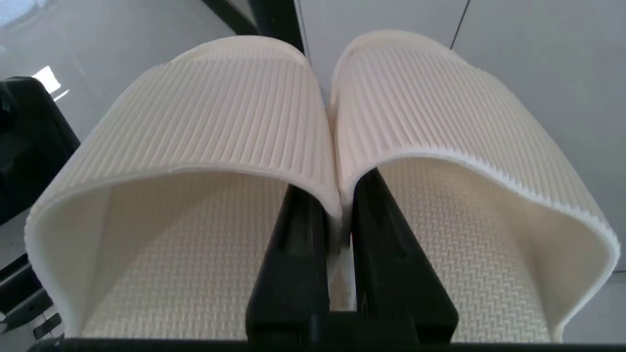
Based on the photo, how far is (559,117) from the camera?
30.6 cm

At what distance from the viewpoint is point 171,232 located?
0.148 metres

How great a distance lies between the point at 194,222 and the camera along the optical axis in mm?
148

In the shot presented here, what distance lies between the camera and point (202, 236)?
0.474 feet

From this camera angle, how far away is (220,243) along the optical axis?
142 millimetres

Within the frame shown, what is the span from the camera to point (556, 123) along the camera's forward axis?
0.313 meters
